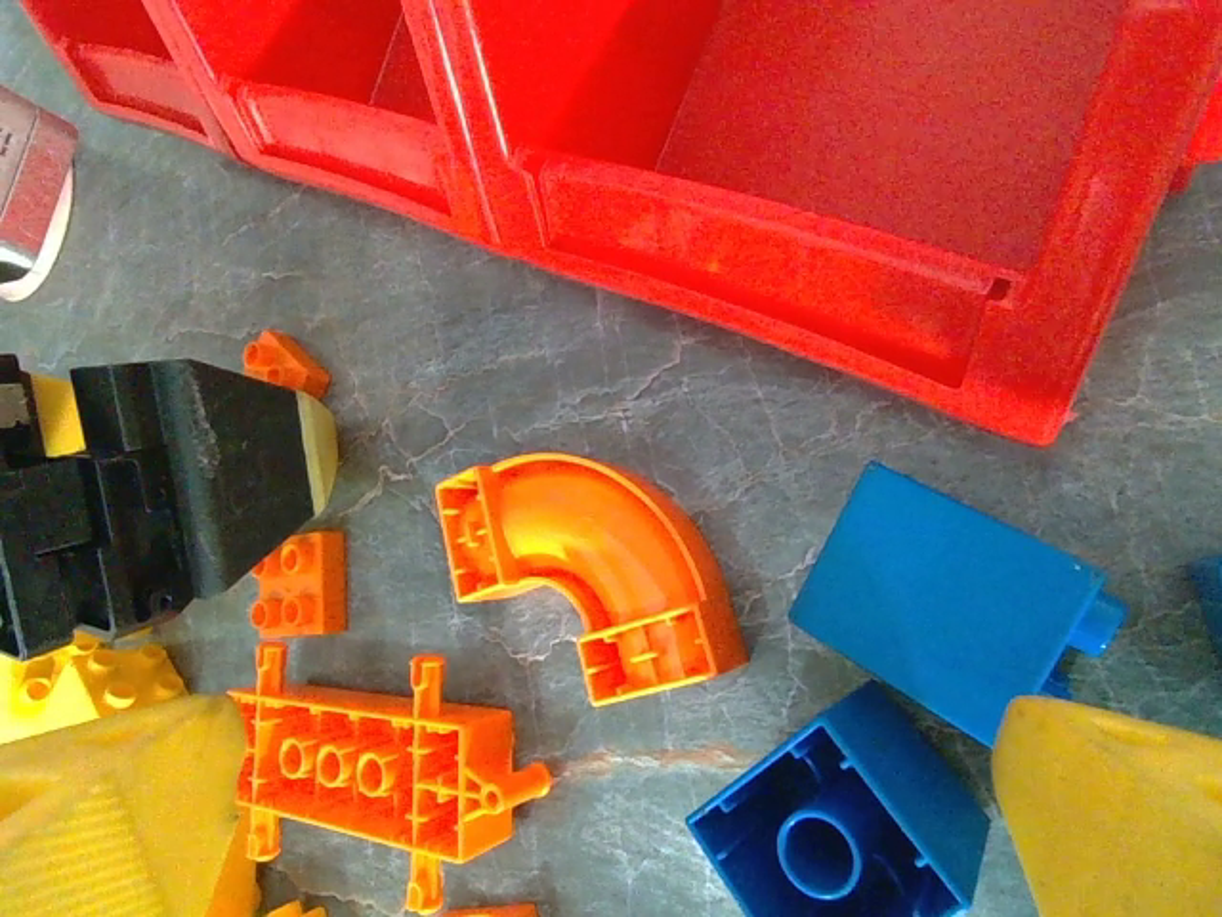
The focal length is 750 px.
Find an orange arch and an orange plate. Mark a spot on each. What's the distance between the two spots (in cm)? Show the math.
Orange arch: pixel (581, 574), depth ≈ 17.8 cm
Orange plate: pixel (382, 763), depth ≈ 19.0 cm
Gap in the image plane ≈ 7.2 cm
Depth gap = 19.0 − 17.8 = 1.2 cm
Total distance = √(gap in the image plane² + depth gap²) = √(7.2² + 1.2²) = 7.3 cm
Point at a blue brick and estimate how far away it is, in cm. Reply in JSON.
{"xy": [842, 843], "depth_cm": 12.3}
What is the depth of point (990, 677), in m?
0.114
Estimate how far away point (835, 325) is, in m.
0.129
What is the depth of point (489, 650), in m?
0.204
